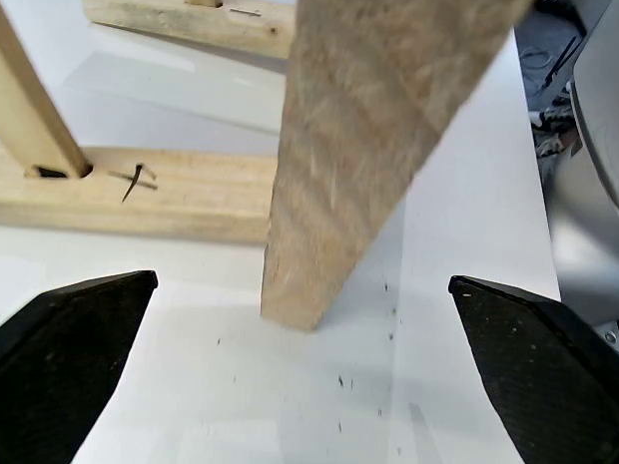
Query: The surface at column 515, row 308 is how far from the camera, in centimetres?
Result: 6.8
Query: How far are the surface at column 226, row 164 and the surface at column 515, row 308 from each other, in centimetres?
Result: 12.3
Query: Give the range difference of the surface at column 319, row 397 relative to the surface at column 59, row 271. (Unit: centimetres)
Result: -2.1
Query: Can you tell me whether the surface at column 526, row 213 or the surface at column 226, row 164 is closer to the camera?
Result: surface at column 226, row 164
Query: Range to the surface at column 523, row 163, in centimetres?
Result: 21.4
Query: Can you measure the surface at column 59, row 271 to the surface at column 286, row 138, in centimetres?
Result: 13.3
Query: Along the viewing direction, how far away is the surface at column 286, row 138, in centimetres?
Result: 6.5
